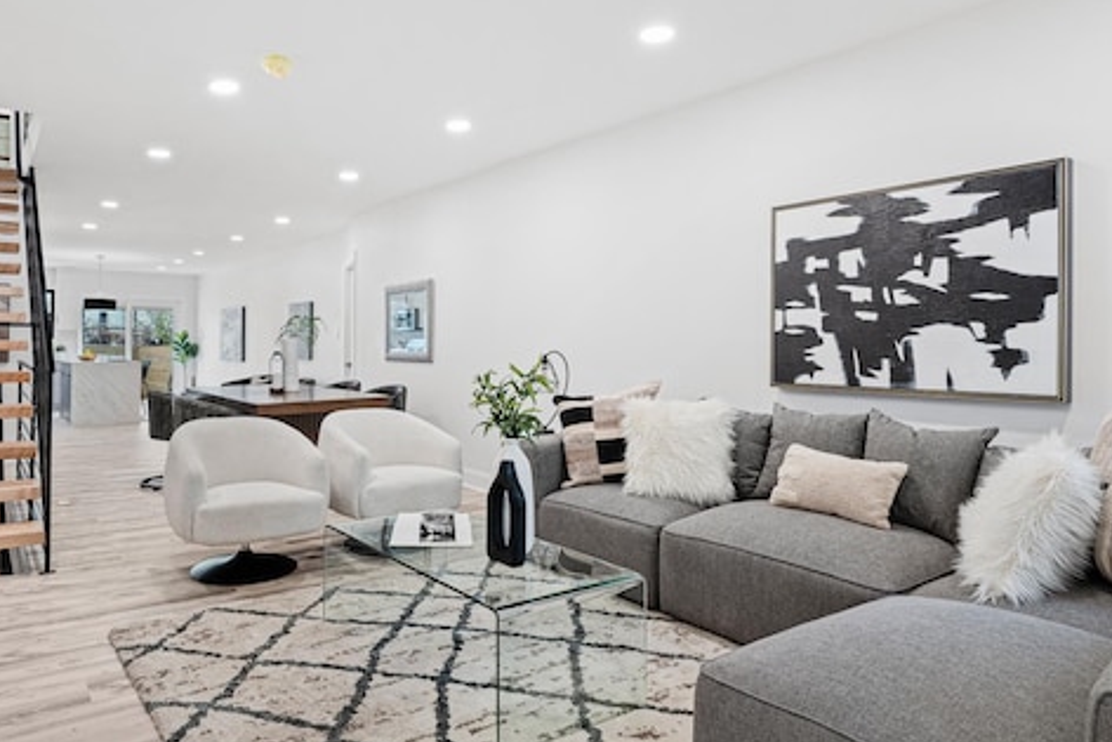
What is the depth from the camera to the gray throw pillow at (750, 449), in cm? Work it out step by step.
Edges: (753, 411), (746, 499)
Physical size across the view ≈ 40.3 cm
Size in the image = √((753 - 746)² + (499 - 411)²) = 88 px
Focal length ≈ 780 px
Depth = focal length × physical size / size in the image = 780 × 40.3 / 88 = 357.2 cm
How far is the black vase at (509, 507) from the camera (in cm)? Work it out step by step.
Edges: (507, 459), (506, 566)
Physical size across the view ≈ 37.4 cm
Size in the image = √((507 - 506)² + (566 - 459)²) = 107 px
Depth = focal length × physical size / size in the image = 780 × 37.4 / 107 = 272.6 cm
